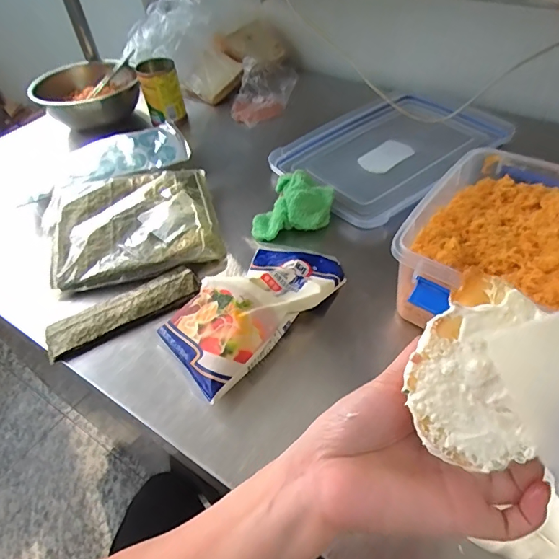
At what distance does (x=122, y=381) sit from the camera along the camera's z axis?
1.644 feet

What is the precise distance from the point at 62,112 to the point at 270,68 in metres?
0.445

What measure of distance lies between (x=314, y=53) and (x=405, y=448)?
0.981 meters

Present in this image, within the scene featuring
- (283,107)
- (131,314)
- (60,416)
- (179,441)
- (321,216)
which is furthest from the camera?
(60,416)

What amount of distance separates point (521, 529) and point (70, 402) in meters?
1.487

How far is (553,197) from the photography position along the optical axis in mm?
500

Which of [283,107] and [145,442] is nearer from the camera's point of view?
[283,107]

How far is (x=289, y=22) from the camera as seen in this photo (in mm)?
974

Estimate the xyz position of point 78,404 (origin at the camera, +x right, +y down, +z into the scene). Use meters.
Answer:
(-0.653, 0.405, 1.432)

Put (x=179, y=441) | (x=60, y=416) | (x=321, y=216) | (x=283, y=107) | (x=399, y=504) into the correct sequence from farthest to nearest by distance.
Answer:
(x=60, y=416) > (x=283, y=107) > (x=321, y=216) > (x=179, y=441) > (x=399, y=504)

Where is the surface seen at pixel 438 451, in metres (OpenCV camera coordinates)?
(0.079, 0.085, 0.217)

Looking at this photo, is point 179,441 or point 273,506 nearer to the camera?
point 273,506

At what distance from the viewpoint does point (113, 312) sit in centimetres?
55.6

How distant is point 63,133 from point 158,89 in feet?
1.385

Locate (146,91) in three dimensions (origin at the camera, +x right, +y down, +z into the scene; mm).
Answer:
(-260, -367, 873)

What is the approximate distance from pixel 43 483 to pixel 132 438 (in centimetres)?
27.3

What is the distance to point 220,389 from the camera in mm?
448

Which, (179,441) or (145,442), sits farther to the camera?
(145,442)

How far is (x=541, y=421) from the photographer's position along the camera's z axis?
0.654 ft

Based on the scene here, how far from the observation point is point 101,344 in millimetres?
544

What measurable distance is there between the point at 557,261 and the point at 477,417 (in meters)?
0.303

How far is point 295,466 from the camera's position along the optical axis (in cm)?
23.9

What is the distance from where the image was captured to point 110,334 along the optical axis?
21.48 inches
